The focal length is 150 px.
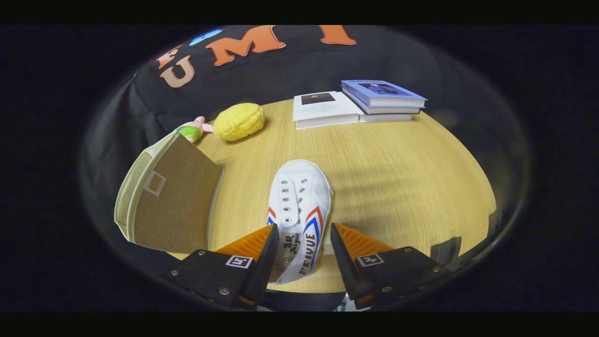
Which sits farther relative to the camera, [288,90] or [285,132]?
[288,90]

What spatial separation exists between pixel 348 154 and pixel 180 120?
39.35 inches

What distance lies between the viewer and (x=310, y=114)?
0.379 metres

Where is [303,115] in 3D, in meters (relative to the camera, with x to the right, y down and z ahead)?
(-0.003, -0.178, 0.379)

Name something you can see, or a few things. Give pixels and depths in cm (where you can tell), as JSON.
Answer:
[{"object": "wooden table", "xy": [398, 178], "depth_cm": 23.2}, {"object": "white book", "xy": [323, 110], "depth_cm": 38.9}, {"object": "beige fabric storage box", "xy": [173, 201]}, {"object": "white canvas shoe", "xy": [299, 196], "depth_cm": 17.7}, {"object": "yellow plush", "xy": [238, 121], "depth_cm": 33.7}]

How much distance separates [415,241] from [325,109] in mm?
406

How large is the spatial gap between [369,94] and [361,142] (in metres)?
0.156

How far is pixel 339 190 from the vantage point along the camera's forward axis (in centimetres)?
24.0

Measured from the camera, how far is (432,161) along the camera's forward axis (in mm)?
239

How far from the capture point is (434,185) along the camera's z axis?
202 millimetres

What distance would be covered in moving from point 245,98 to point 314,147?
57.3cm

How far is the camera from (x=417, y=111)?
12.18 inches

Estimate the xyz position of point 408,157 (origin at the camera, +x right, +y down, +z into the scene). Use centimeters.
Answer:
(21.1, -3.9, 25.9)

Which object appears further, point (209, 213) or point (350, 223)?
point (209, 213)

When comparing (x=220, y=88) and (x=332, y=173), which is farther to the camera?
(x=220, y=88)

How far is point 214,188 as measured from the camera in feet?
0.921

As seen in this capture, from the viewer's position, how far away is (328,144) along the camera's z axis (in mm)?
324

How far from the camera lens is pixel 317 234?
0.484 ft
